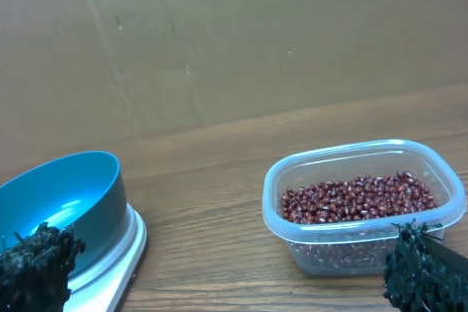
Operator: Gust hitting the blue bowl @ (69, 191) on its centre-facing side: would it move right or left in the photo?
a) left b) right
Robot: a
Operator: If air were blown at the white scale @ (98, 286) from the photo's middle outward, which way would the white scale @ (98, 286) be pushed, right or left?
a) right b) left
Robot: b
